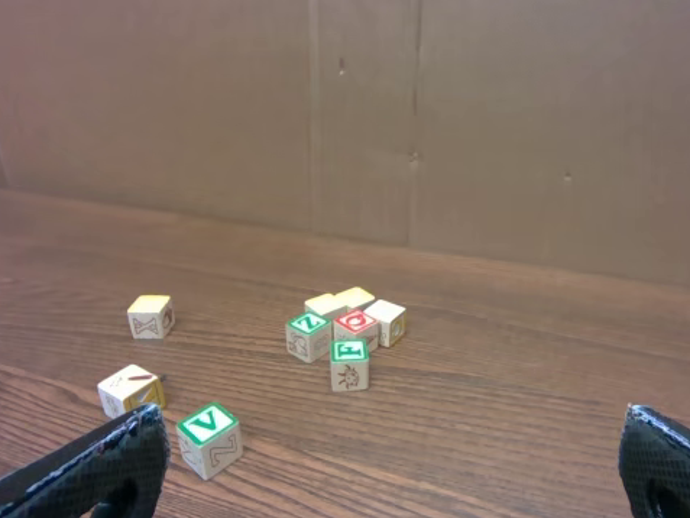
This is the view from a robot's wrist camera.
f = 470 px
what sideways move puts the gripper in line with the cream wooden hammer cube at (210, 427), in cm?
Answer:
left: 11.8 centimeters
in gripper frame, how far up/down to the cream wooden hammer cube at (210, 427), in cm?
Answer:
down: 15.5 centimeters
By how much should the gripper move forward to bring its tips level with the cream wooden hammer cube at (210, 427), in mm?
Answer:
approx. 158 millimeters
